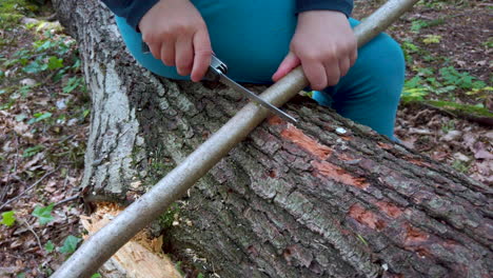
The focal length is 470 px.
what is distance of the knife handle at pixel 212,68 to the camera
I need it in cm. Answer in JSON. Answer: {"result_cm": 46.5}
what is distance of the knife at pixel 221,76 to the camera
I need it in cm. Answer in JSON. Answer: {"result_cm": 46.8}
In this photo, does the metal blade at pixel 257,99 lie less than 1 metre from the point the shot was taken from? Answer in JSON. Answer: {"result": true}
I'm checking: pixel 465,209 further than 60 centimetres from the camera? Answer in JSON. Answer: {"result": false}
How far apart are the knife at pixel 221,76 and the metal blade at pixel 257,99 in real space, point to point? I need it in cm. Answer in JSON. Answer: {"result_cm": 4.2}
